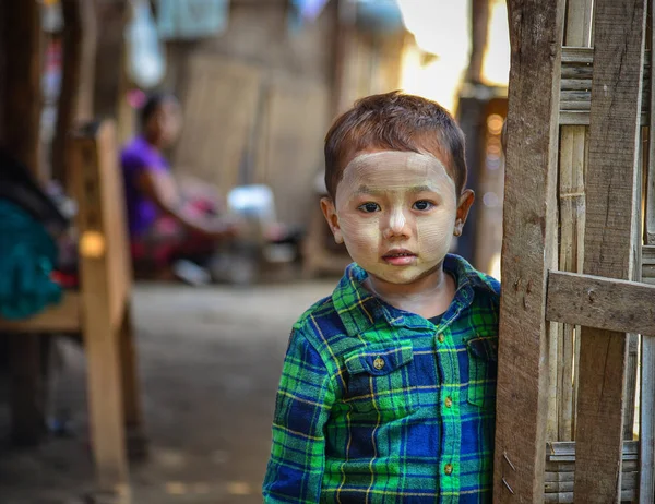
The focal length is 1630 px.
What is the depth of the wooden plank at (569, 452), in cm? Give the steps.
Edges: (546, 451), (638, 450)
Real size: about 8.7 cm
Size in pixels = sqrt((638 - 546)^2 + (451 - 450)^2) = 92 px
Depth = focal length * real size / size in pixels = 1630 * 8.7 / 92 = 154.1 cm
